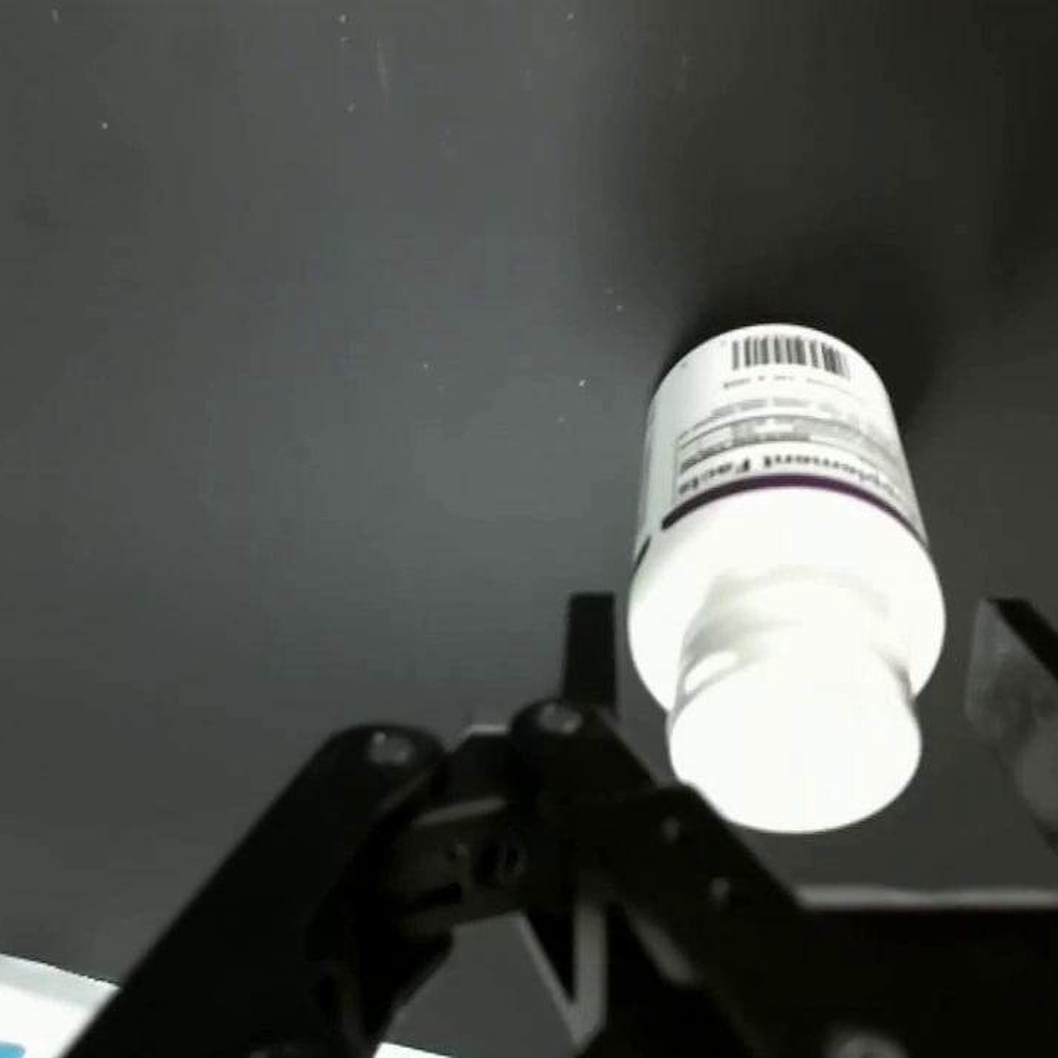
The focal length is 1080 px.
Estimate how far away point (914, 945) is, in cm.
9.0
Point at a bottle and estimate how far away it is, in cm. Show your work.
Position in the image: (782, 589)
Edges: (635, 563), (940, 595)
Apparent span = √((940 − 635)² + (595 − 563)²) = 307 px
Actual span ≈ 5.1 cm
Distance from the camera = focal length × actual span ÷ apparent span = 1080 × 5.1 ÷ 307 = 17.9 cm
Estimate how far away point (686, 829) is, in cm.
9.6
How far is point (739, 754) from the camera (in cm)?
15.9
